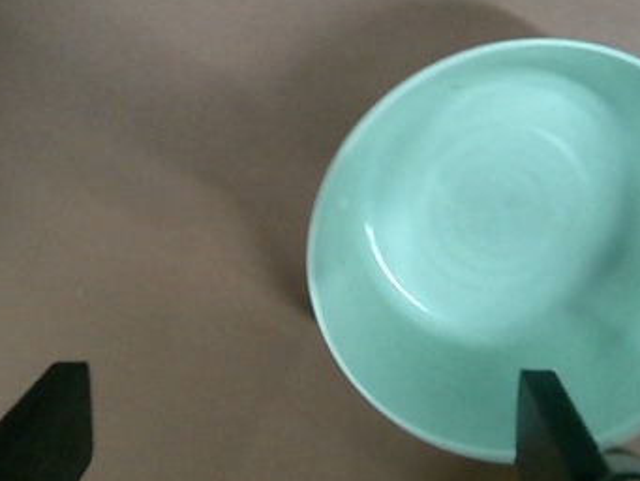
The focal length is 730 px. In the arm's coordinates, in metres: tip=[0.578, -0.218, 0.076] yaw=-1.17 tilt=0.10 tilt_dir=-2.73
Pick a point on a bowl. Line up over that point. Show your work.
Bowl: at (533, 239)
Spot straight below the gripper: (318, 288)
Error right in the picture ≈ 0.068 m
Error up in the picture ≈ 0.016 m
Picture right, in the arm's axes = (cos(yaw), sin(yaw)) = (cos(-1.17), sin(-1.17)) = (0.390, -0.921)
Picture up, in the arm's axes = (-sin(yaw), cos(yaw)) = (0.921, 0.390)
Move = error right × picture right + error up × picture up = 0.068 × (0.390, -0.921) + 0.016 × (0.921, 0.390) = (0.041, -0.056) m
Goal = tip + move = (0.578, -0.218) + (0.041, -0.056) = (0.619, -0.274) m
Length of the move = √(0.041² + (-0.056)²) = 0.069 m
Already lined up (within 0.02 m)? 0.069 ≥ 0.02, so no
